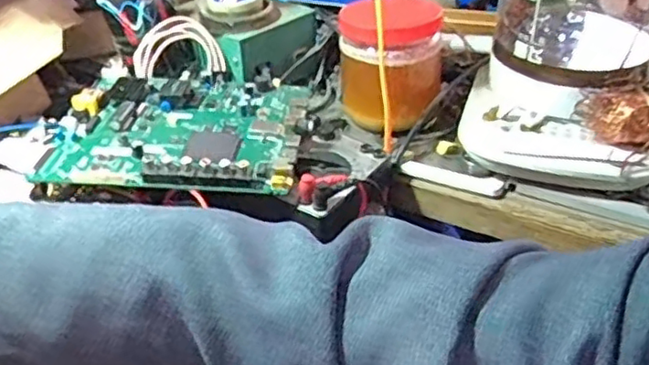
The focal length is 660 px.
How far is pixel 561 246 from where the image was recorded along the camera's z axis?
0.509 meters

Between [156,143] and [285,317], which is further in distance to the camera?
[156,143]

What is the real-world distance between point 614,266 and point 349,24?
38.2cm

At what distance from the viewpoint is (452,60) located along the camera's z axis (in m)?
0.666

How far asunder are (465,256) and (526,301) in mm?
33

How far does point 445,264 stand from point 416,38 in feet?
1.112

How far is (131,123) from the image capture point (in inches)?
21.72

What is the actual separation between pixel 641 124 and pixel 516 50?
0.400 feet

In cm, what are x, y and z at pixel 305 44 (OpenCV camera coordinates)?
(-2.0, -14.7, 69.5)

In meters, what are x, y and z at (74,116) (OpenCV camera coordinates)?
(-0.206, -0.055, 0.550)

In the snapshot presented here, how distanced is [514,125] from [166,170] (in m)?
0.285

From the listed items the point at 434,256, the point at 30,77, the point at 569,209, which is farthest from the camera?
the point at 30,77

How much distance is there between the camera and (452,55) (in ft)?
2.187

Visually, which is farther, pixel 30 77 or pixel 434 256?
pixel 30 77

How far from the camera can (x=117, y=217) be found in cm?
32.3

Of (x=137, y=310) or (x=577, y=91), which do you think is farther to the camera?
(x=577, y=91)

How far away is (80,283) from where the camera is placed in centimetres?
31.0

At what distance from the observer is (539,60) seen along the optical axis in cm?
54.6

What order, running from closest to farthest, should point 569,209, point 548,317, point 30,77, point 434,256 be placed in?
point 548,317 < point 434,256 < point 569,209 < point 30,77

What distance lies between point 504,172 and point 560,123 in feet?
0.239

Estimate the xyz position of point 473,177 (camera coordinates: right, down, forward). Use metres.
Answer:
(0.127, -0.005, 0.550)

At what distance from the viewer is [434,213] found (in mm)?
561

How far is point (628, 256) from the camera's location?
0.836 ft
